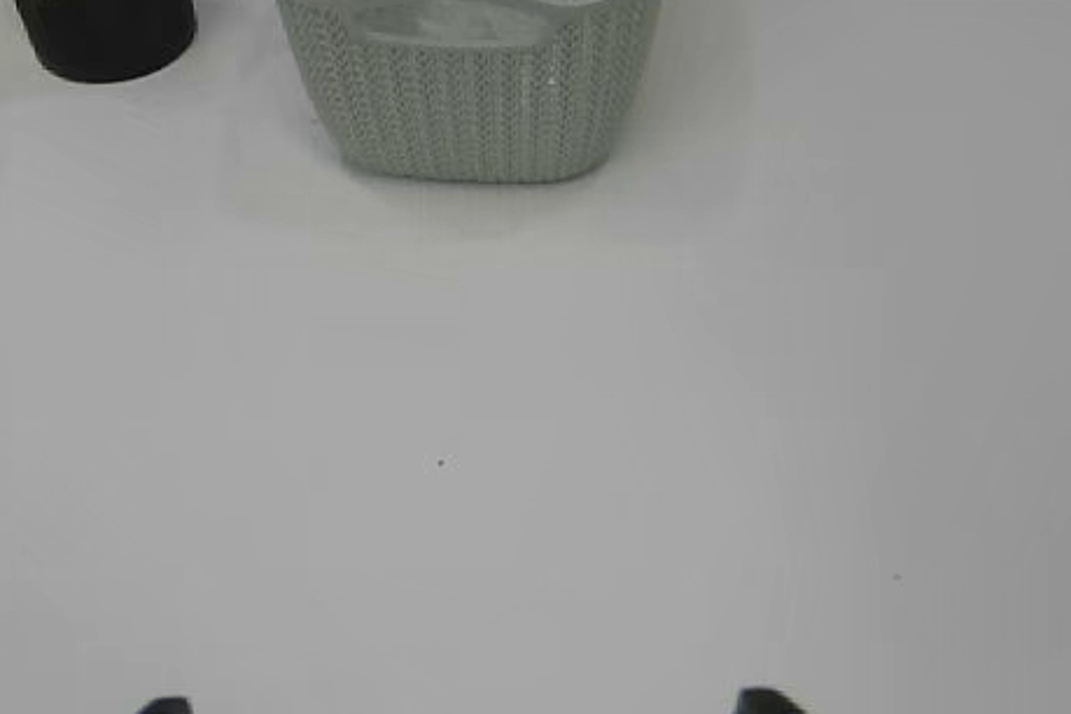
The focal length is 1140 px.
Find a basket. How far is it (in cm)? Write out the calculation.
Position in the image: (472, 75)
Edges: (302, 77), (640, 77)
Size in the image = 640 − 302 = 338 px
Real size ≈ 13.3 cm
Distance from the camera = focal length × real size ÷ size in the image = 1140 × 13.3 ÷ 338 = 44.9 cm
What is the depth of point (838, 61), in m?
0.521
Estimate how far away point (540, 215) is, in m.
0.474
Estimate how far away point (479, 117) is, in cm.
44.6
